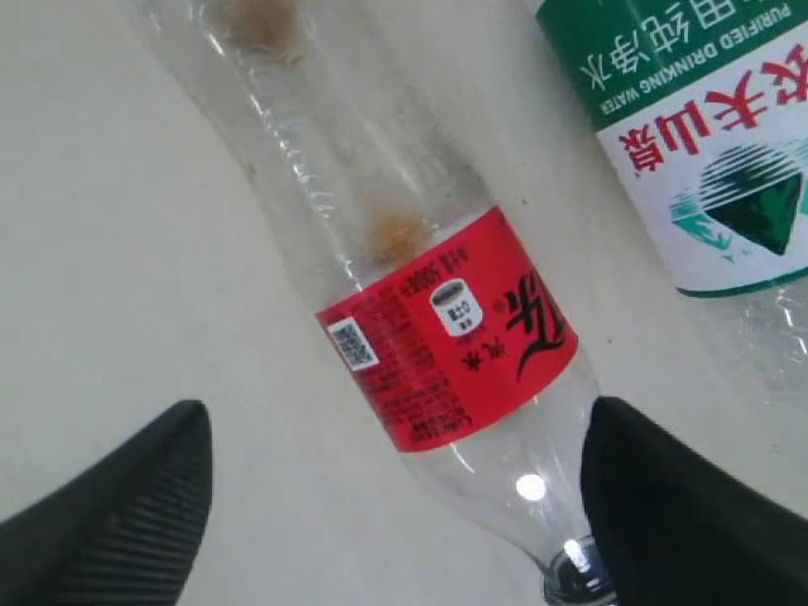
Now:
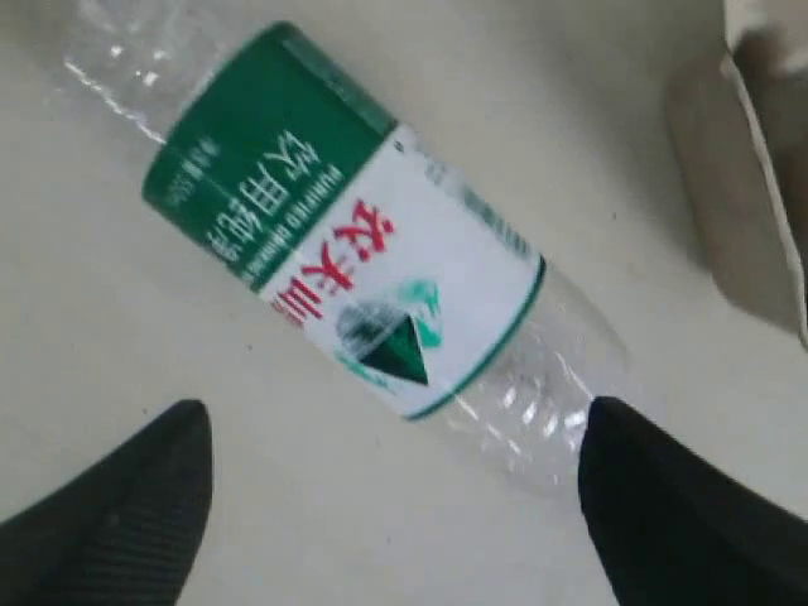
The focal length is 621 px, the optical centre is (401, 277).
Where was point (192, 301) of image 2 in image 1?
[496, 138]
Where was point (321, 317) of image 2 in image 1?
[695, 153]
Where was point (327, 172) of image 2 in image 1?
[779, 6]
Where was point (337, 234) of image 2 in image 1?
[765, 68]
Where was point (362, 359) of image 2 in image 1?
[713, 210]
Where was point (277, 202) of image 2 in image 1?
[718, 18]
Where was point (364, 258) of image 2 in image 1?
[782, 101]
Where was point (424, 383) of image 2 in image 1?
[779, 252]
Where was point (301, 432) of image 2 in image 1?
hidden
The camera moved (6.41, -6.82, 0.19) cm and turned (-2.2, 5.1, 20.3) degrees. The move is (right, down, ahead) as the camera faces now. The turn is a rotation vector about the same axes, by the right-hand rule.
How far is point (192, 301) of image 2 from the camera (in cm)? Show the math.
Match in image 1: (496, 138)
Lens distortion: small
With the camera's turn undone = (496, 138) rotated by (2.2, -5.1, -20.3) degrees = (384, 99)
Shift in y = 99 - 301 = -202 px
Pixels from centre = 99 - 277 = -178 px
Depth = (focal length · move down - pixels from centre · move ahead) / shift = (621 · (-6.82) - (-178) · 0.19) / (-202) = (-4235.22 - (-33.82)) / (-202) = -4201.4 / (-202) = 20.8 cm
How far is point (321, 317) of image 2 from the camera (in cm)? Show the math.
Match in image 1: (695, 153)
Lens distortion: small
With the camera's turn undone = (695, 153) rotated by (2.2, -5.1, -20.3) degrees = (571, 50)
Shift in y = 50 - 317 = -267 px
Pixels from centre = 50 - 277 = -227 px
Depth = (focal length · move down - pixels from centre · move ahead) / shift = (621 · (-6.82) - (-227) · 0.19) / (-267) = (-4235.22 - (-43.13)) / (-267) = -4192.09 / (-267) = 15.7 cm
